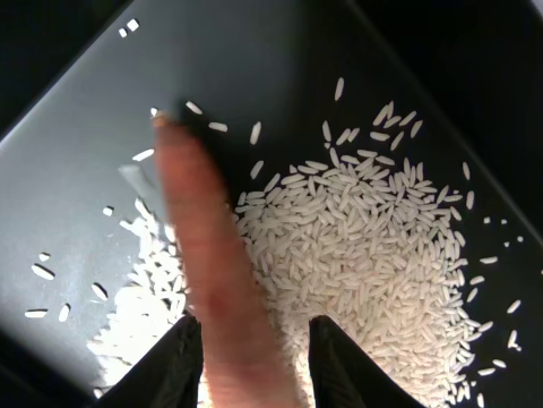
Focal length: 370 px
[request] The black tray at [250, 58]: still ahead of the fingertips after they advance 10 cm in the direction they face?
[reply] no
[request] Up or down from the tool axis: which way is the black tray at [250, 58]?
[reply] up
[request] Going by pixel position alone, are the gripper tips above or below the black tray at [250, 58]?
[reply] below
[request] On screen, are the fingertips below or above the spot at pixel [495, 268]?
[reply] below
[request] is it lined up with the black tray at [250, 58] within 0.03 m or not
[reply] no
